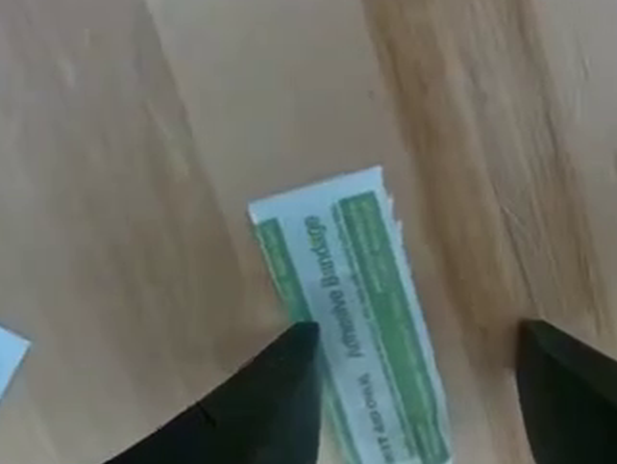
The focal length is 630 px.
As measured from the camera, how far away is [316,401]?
0.308ft

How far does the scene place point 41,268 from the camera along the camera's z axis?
0.304 ft

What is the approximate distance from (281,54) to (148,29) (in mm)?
17

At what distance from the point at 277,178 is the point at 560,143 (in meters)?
0.039

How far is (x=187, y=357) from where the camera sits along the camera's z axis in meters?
0.096

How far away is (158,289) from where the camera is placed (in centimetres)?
9.3

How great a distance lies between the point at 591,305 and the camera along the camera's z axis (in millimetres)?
90

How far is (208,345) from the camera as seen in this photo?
95mm

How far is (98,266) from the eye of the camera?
92mm

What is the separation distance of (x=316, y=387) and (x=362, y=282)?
1.7cm

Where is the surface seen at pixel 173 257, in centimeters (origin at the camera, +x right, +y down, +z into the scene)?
(-1.9, 0.4, 9.1)

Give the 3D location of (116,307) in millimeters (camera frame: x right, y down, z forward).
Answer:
(-28, 11, 94)

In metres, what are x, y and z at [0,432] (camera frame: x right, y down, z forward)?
(-0.047, 0.031, 0.101)

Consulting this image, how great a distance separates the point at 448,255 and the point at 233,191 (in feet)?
0.104

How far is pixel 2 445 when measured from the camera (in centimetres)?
10.1

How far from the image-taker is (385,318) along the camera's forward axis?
92mm

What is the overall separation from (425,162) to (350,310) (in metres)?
0.024
